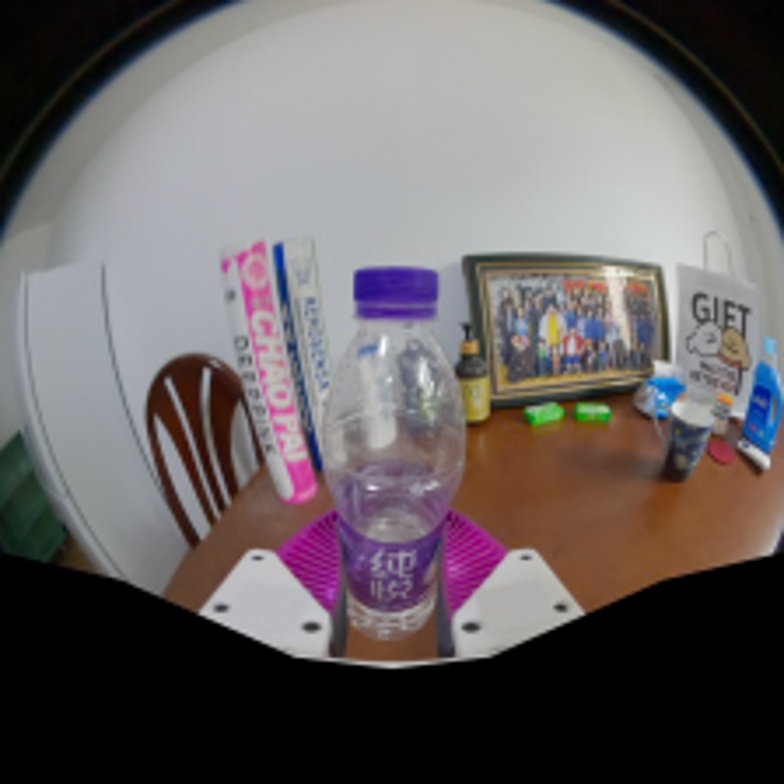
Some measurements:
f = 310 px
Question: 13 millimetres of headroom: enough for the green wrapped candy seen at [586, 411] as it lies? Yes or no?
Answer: No.

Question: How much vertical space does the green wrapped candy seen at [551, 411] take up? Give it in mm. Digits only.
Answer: 24

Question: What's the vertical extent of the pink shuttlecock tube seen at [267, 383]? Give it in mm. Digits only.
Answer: 358

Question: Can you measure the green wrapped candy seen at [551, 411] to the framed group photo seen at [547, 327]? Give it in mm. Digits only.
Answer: 194

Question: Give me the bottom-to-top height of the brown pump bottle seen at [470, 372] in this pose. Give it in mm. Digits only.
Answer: 161

